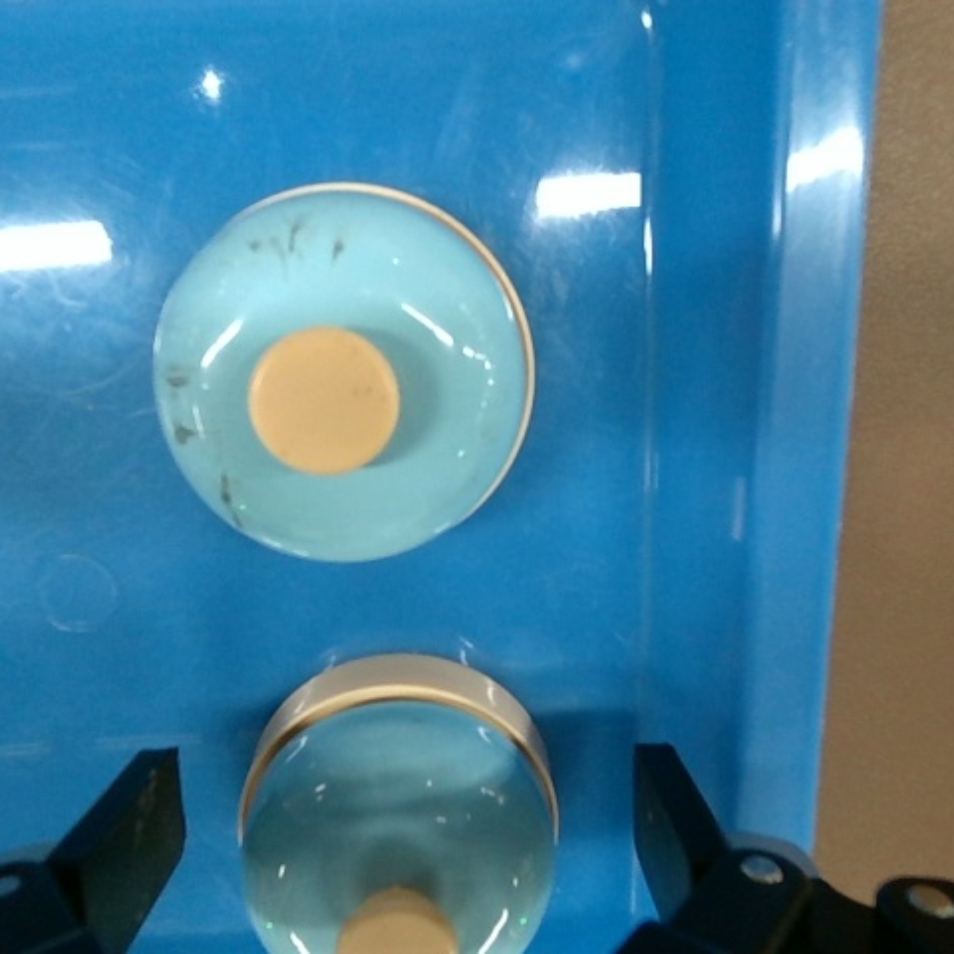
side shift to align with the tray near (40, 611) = Left 72 millimetres.
